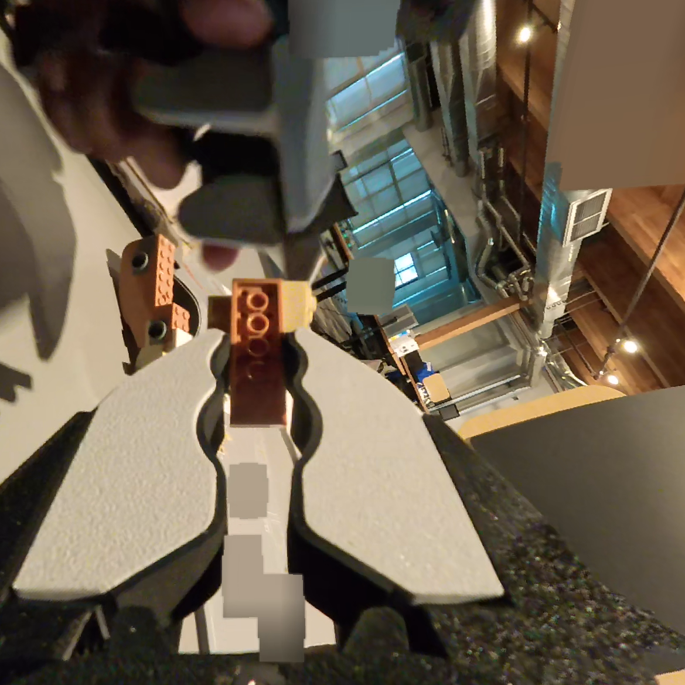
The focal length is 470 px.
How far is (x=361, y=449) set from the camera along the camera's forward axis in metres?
0.09

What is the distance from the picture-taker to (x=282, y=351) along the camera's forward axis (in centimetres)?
13.8

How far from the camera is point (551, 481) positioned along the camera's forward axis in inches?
24.92

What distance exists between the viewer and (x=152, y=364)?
0.337ft

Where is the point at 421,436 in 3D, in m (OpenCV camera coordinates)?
(0.013, 0.018, 0.093)

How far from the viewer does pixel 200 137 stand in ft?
0.70

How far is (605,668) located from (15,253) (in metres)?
0.25

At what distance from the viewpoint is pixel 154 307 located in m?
0.27

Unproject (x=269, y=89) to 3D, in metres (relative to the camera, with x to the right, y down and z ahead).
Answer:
(-0.024, -0.074, 0.141)

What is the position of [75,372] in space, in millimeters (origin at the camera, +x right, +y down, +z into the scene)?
(-130, 15, 208)

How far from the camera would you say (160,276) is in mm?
274

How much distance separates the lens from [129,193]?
0.34 m

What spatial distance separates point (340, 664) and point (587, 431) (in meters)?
0.69

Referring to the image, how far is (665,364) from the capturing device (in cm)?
557.9
